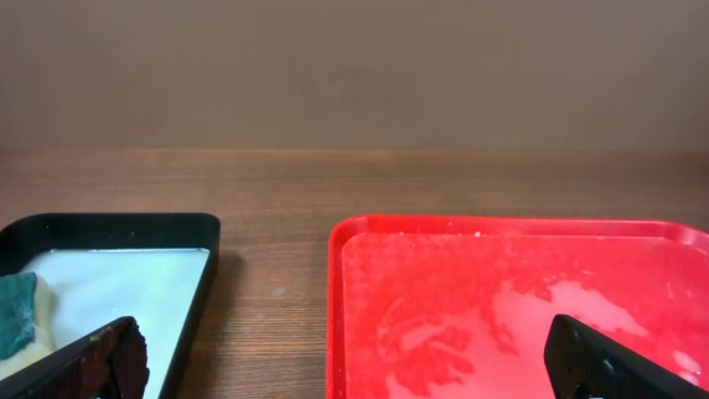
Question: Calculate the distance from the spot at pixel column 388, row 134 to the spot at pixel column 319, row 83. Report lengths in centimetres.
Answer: About 13.0 centimetres

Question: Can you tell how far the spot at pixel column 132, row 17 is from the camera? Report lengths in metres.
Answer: About 0.504 metres

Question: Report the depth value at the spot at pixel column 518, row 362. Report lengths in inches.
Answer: About 11.6 inches

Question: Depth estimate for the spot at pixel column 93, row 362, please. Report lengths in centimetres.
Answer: About 7.6 centimetres

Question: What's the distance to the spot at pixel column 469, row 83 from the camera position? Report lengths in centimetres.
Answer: About 58.5 centimetres

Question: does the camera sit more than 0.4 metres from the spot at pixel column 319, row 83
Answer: Yes

